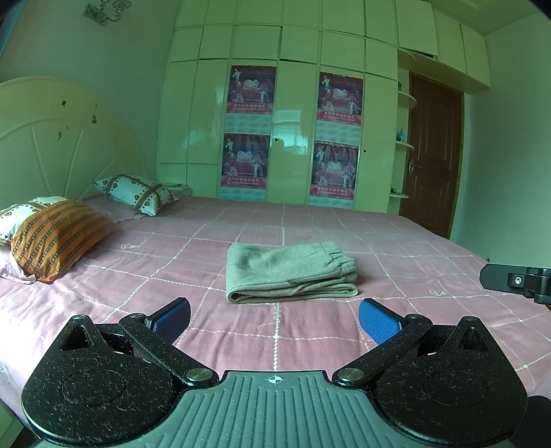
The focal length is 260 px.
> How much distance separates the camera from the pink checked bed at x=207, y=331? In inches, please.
The depth is 15.8 inches.
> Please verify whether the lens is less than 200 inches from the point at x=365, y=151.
Yes
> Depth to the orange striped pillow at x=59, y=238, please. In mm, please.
The depth is 505 millimetres.
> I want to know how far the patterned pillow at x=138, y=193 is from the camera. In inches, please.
41.9 inches from the camera.
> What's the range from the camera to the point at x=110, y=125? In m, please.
Roughly 1.242 metres from the viewpoint.
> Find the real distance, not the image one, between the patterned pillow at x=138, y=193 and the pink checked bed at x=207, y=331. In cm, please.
roughly 92.2 centimetres
